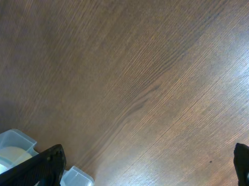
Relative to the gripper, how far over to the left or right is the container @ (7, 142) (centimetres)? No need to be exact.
32 centimetres to the left
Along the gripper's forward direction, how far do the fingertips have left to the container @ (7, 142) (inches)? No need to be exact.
around 9 inches
